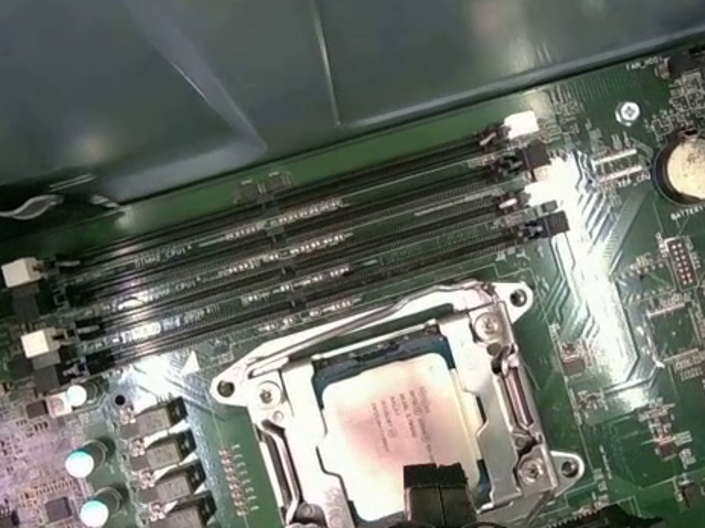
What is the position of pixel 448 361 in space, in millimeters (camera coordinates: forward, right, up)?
(182, 29, -29)

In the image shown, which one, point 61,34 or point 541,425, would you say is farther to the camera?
point 541,425

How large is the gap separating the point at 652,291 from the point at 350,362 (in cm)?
9.9

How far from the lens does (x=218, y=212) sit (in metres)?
0.188

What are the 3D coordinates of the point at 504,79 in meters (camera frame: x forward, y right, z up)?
(0.179, 0.046, 0.056)

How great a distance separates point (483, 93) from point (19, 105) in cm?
12.5

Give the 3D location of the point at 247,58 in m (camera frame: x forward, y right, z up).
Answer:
(0.114, -0.019, 0.038)

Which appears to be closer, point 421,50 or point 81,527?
point 421,50

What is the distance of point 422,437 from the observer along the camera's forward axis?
0.588 ft

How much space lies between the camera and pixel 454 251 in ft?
0.608

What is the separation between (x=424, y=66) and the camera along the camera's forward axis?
0.146 m

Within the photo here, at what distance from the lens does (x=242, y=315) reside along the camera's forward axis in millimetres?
186

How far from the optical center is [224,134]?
0.532ft

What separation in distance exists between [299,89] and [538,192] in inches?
3.00

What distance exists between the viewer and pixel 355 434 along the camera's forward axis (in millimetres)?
180

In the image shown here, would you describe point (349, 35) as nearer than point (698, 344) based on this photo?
Yes

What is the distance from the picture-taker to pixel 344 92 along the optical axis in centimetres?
15.0

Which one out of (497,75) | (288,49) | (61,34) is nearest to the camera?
(61,34)

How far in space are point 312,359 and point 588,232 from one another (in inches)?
3.75

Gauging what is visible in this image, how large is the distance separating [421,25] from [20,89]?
7.4 centimetres

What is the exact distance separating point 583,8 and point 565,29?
0.038ft

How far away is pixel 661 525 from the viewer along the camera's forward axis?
6.58 inches

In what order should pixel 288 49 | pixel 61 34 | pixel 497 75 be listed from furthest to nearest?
1. pixel 497 75
2. pixel 288 49
3. pixel 61 34
